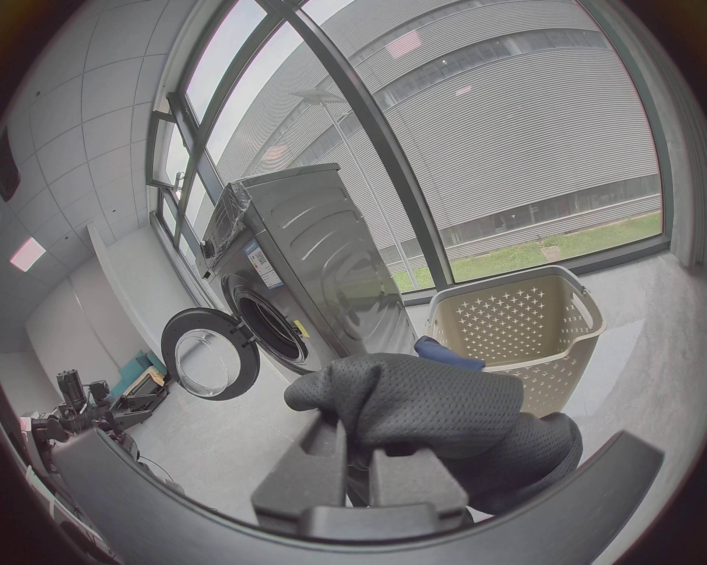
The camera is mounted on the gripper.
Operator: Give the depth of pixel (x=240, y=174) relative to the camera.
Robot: 130.4 centimetres
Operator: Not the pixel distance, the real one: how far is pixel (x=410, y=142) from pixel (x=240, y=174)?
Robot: 134.4 centimetres
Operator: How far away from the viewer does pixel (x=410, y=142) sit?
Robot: 73.5 centimetres
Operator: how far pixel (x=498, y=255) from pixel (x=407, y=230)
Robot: 49.5 centimetres
